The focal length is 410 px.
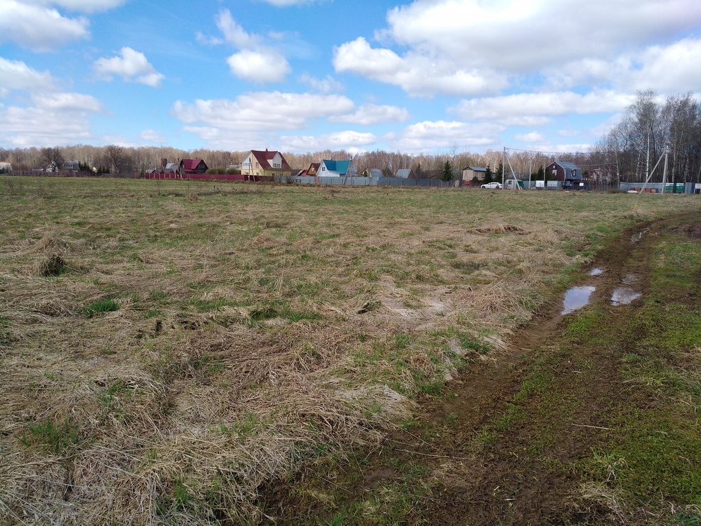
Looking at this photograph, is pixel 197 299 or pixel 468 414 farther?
pixel 197 299

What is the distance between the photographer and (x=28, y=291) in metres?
6.95

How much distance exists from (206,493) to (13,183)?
46014 mm

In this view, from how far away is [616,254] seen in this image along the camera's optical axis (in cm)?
1337

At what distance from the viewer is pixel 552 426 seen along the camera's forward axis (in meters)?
4.07

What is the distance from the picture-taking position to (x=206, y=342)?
220 inches

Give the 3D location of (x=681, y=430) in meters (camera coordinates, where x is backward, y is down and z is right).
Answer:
(-3.90, 1.58, 3.13)

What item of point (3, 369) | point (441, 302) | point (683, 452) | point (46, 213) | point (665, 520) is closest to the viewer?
point (665, 520)

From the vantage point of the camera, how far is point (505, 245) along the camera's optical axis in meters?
13.3

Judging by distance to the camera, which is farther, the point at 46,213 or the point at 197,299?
the point at 46,213

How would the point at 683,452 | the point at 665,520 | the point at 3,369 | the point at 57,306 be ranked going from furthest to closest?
the point at 57,306, the point at 3,369, the point at 683,452, the point at 665,520

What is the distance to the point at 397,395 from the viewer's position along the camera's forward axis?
4512 mm

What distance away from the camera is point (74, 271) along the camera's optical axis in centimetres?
874

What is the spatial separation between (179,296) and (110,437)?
418 centimetres

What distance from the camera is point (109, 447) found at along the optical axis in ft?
11.3

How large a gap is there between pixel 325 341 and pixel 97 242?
10228 millimetres

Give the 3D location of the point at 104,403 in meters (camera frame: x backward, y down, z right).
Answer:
(-3.97, 1.35, -2.36)

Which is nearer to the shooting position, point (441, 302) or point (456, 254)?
point (441, 302)

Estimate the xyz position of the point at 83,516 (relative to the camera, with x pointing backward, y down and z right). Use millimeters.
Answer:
(-2824, 1735, -1826)

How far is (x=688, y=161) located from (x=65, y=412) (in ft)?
294

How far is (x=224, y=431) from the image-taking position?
3.69m

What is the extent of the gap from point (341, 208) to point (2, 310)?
21.2 metres

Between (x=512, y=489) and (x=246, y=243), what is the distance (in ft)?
35.9
